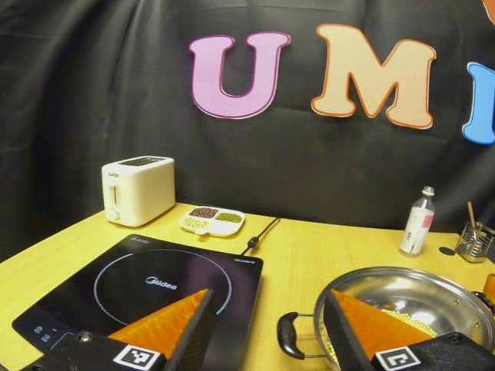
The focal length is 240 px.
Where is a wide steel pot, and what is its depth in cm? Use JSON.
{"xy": [432, 294], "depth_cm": 27.7}
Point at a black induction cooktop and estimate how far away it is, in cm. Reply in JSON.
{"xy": [147, 286], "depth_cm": 27.8}
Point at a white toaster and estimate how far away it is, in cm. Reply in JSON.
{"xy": [137, 189], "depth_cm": 50.3}
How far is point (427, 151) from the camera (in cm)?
55.7
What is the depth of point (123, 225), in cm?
52.3
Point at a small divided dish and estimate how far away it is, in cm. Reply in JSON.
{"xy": [211, 220], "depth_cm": 59.5}
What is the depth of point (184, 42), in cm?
59.1
